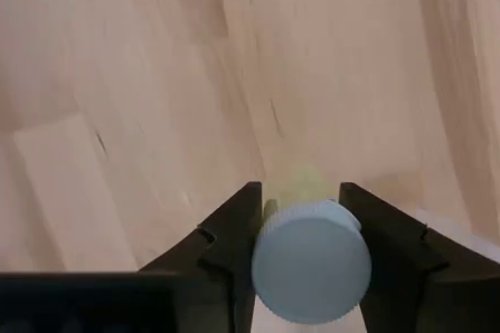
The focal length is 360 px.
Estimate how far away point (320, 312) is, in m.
0.079
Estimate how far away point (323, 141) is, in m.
0.213
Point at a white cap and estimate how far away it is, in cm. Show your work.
Pixel: (311, 254)
Edge pixels: (251, 274), (368, 253)
Span in pixels = sqrt((368 - 251)^2 + (274 - 253)^2) = 119 px
Physical span ≈ 2.6 cm
Depth = focal length * physical span / span in pixels = 360 * 2.6 / 119 = 7.9 cm
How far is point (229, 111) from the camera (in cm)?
20.6
